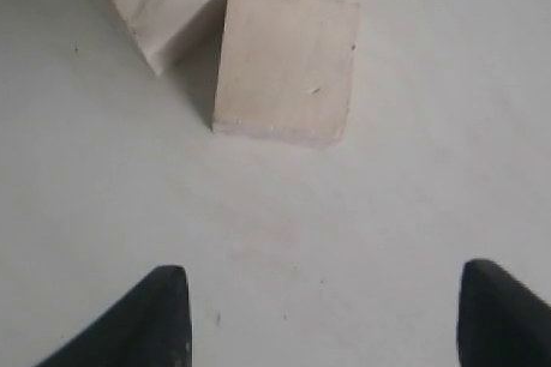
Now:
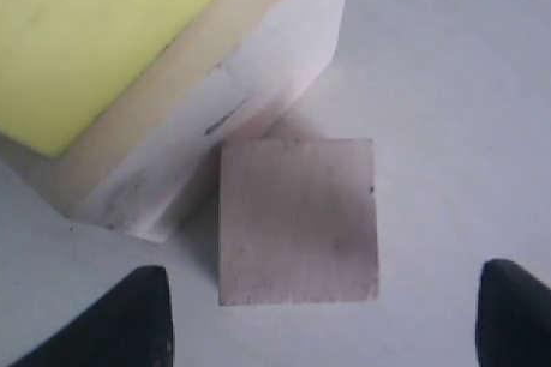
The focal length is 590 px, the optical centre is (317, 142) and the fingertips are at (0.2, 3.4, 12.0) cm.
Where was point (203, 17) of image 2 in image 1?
out of view
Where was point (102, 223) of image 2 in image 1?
[131, 24]
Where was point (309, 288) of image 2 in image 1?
[288, 120]
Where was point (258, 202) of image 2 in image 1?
[257, 40]
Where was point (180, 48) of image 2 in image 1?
out of view
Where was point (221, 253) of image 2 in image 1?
[219, 78]
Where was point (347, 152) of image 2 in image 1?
[337, 12]
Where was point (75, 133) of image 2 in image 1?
out of view
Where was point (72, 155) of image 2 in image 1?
out of view
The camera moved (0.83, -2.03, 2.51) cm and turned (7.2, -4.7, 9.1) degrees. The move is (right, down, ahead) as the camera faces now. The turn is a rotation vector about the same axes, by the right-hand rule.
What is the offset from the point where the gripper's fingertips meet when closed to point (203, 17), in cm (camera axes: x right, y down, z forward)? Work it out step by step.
In image 1: out of view, so can't triangulate
Depth ~ 11.0 cm
Right of the camera = (x - centre x) * depth / focal length = (203 - 317) * 11.0 / 590 = -2.1 cm
Down from the camera = (y - centre y) * depth / focal length = (17 - 142) * 11.0 / 590 = -2.3 cm
From the fingertips = (right, down, depth) - fingertips = (-2.1, -2.3, 11.0) - (0.2, 3.4, 12.0) = (-2.3, -5.7, -1.0) cm
Would closing now pinch that exact spot? no
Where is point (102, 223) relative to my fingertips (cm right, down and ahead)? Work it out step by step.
In image 1: (131, 24)
Lens distortion: small
Without the rotation = (131, 24) rotated by (-7.2, 4.7, -9.1) degrees = (175, 127)
Shift in y = 127 - 223 = -96 px
Pixels from centre = 127 - 142 = -15 px
Depth = (focal length * move down - pixels from centre * move ahead) / shift = (590 * (-2.03) - (-15) * 2.51) / (-96) = (-1197.7 - (-37.65)) / (-96) = -1160.05 / (-96) = 12.1 cm
Right of the camera = (x - centre x) * depth / focal length = (102 - 317) * 12.1 / 590 = -4.4 cm
Down from the camera = (y - centre y) * depth / focal length = (223 - 142) * 12.1 / 590 = 1.7 cm
From the fingertips = (right, down, depth) - fingertips = (-4.4, 1.7, 12.1) - (0.2, 3.4, 12.0) = (-4.6, -1.7, 0.1) cm
Would closing now pinch that exact spot? maybe
